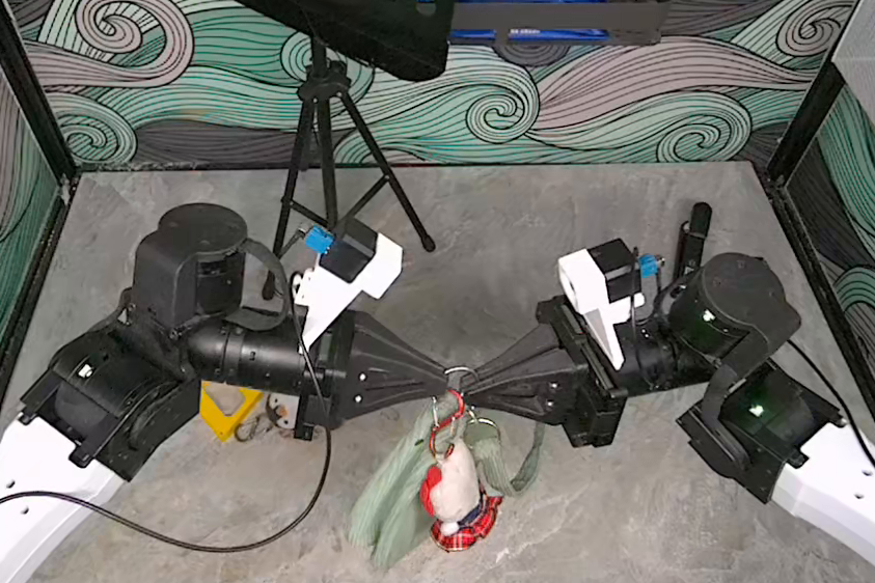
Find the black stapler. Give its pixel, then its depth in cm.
(694, 231), 110.4 cm
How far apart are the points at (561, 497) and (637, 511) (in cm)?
8.8
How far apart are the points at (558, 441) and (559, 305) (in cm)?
41.5
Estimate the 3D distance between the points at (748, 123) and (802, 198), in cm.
15.3
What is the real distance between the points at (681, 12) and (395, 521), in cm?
82.9
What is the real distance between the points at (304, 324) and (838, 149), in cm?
96.4
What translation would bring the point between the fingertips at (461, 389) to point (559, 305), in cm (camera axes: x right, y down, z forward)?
7.8, -5.9, 2.4
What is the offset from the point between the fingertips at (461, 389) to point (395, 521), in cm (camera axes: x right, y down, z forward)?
-4.8, 9.9, 0.5
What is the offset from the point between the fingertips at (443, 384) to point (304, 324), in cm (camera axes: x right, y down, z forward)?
-9.7, -4.6, -2.5
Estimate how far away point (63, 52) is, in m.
1.11
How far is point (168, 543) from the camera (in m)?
0.44
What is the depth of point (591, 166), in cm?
125.7
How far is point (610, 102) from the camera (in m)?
1.18
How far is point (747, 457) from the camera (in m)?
0.53
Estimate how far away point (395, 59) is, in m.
0.74
